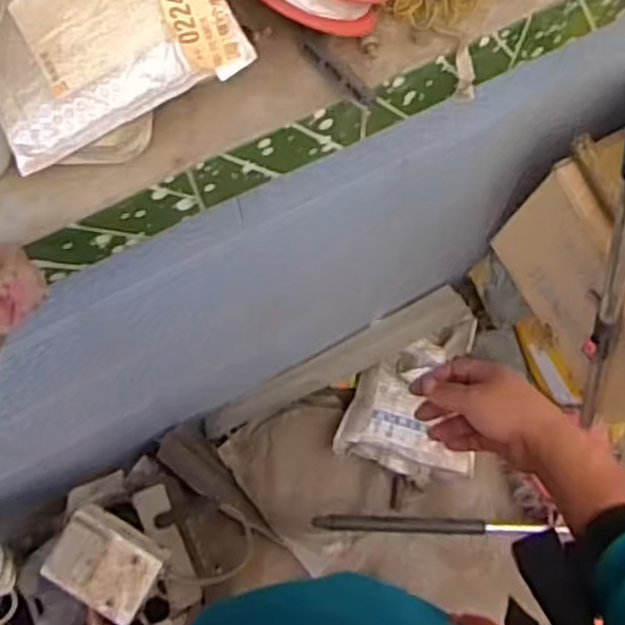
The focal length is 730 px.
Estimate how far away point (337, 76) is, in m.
0.539
